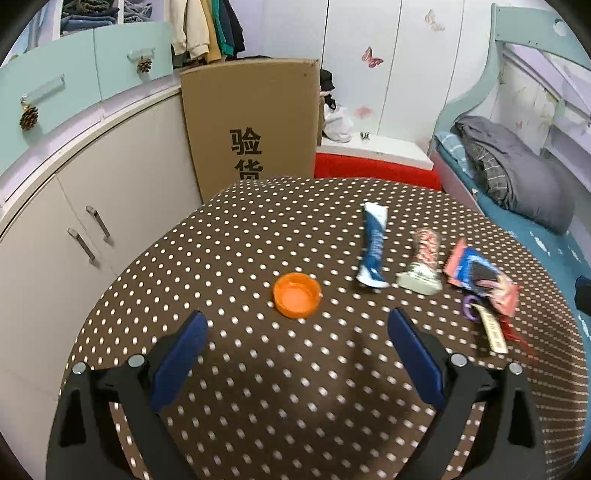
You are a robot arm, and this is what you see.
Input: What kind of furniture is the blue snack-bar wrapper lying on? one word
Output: table
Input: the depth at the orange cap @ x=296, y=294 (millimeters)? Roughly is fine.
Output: I'd estimate 156 millimetres.
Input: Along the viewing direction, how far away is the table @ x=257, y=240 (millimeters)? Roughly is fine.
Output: The table @ x=257, y=240 sits about 197 millimetres away.
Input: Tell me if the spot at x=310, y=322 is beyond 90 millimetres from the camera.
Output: yes
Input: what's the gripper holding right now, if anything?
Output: nothing, jaws are empty
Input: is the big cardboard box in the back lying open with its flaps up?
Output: No, its top looks closed.
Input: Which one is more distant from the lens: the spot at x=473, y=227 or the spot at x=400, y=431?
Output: The spot at x=473, y=227 is the more distant one.
